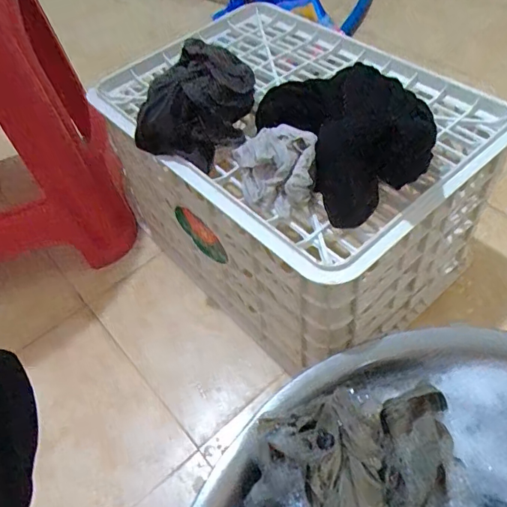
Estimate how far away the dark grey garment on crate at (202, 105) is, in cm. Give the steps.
Edge pixels: (221, 46), (180, 157)
Real size ≈ 14.0 cm
Apparent size = √((221 − 180)² + (157 − 46)²) = 118 px
Focal length ≈ 470 px
Depth = focal length × real size / apparent size = 470 × 14.0 / 118 = 55.8 cm
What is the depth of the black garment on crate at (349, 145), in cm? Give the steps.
Edge pixels: (269, 89), (370, 217)
Real size ≈ 17.3 cm
Apparent size = √((370 − 269)² + (217 − 89)²) = 163 px
Depth = focal length × real size / apparent size = 470 × 17.3 / 163 = 49.9 cm
